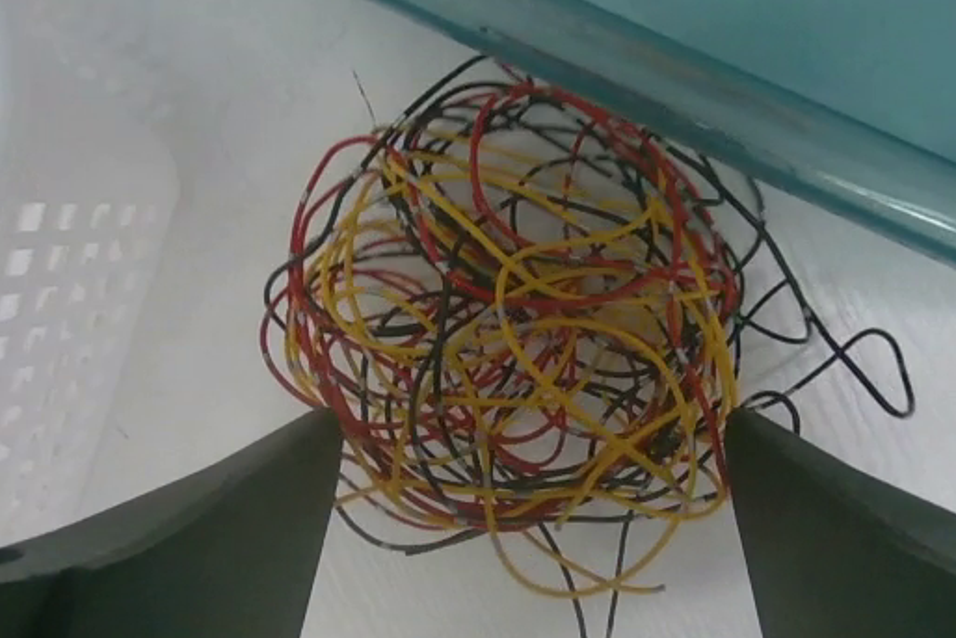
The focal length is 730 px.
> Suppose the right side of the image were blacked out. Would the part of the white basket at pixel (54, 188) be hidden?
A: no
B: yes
A
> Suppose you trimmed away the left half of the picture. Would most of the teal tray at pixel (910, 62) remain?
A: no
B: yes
B
